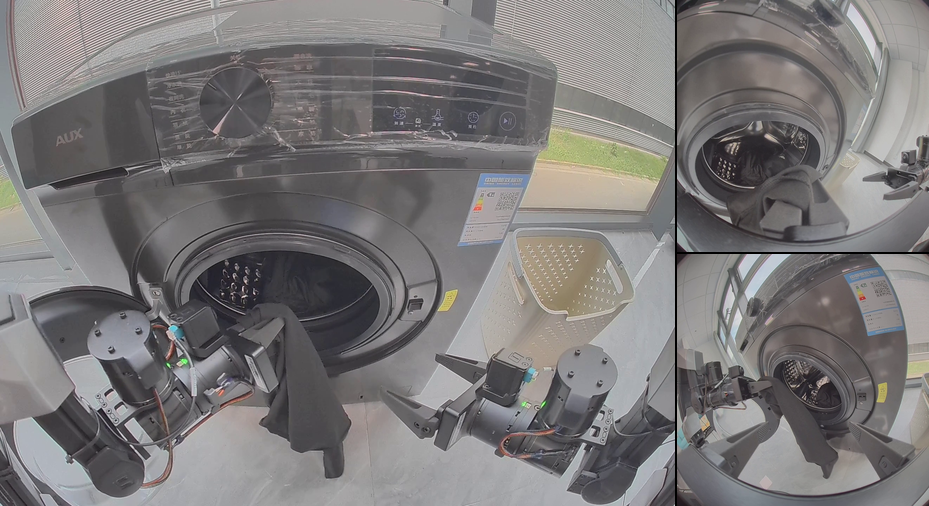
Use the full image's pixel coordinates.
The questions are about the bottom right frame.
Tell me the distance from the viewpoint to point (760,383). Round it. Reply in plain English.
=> Close to 20 cm.
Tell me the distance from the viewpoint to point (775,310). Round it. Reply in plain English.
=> Close to 16 cm.
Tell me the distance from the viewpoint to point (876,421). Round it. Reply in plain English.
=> Close to 18 cm.
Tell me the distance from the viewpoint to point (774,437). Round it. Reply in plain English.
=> Close to 73 cm.
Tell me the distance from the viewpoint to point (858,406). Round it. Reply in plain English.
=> Close to 20 cm.
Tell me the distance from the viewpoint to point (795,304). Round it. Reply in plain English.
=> Close to 13 cm.
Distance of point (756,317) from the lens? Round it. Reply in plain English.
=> Looks like 19 cm.
